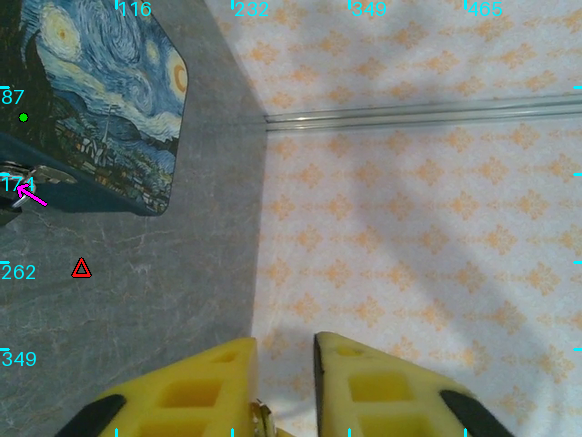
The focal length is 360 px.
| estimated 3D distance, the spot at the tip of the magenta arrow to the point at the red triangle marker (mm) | 108 |
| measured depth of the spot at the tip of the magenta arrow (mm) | 182 |
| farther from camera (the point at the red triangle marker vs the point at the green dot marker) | point at the red triangle marker |
